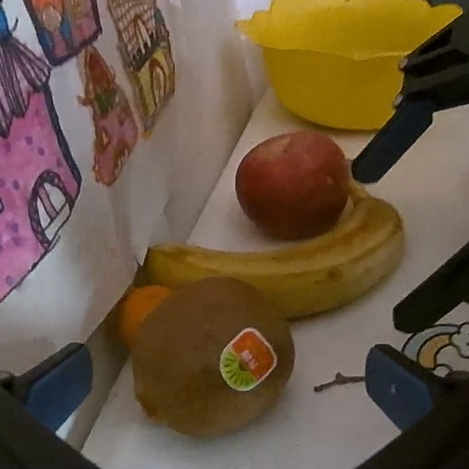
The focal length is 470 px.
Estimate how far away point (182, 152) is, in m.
0.308
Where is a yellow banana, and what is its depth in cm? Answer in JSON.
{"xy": [287, 268], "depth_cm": 21.6}
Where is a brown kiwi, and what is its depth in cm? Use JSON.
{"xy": [212, 354], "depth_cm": 15.6}
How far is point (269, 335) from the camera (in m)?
0.164
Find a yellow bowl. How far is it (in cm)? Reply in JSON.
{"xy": [342, 65], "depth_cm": 35.6}
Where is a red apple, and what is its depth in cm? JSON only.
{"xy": [292, 184], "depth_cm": 26.2}
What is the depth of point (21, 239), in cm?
14.6
